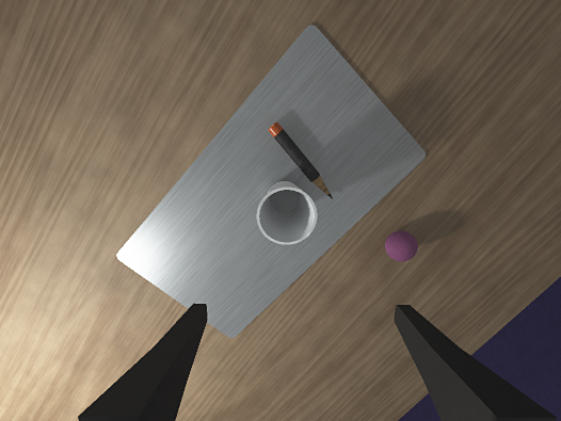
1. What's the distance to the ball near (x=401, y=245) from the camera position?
~380 millimetres
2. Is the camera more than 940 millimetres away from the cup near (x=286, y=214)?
no
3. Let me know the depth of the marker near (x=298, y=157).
~365 millimetres
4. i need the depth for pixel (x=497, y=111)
~373 millimetres
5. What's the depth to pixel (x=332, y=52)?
~348 millimetres
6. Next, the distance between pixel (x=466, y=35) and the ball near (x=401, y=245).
~263 millimetres
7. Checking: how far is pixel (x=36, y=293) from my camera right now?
~433 millimetres
